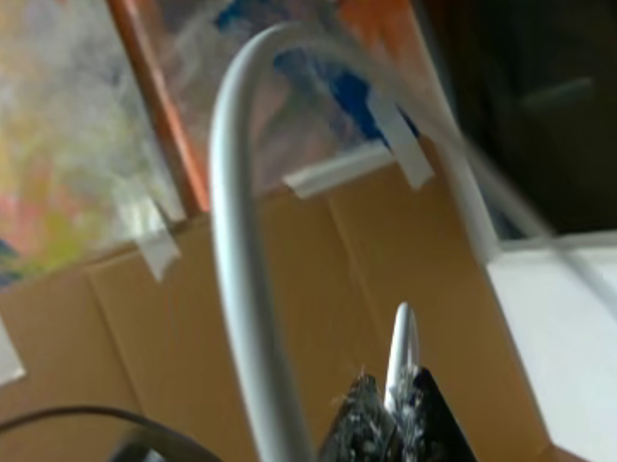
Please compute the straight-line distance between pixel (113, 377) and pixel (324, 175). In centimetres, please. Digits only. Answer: 45.4
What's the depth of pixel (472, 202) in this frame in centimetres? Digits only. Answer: 99.8
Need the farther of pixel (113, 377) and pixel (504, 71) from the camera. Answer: pixel (504, 71)
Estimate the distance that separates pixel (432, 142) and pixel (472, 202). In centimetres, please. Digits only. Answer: 13.2
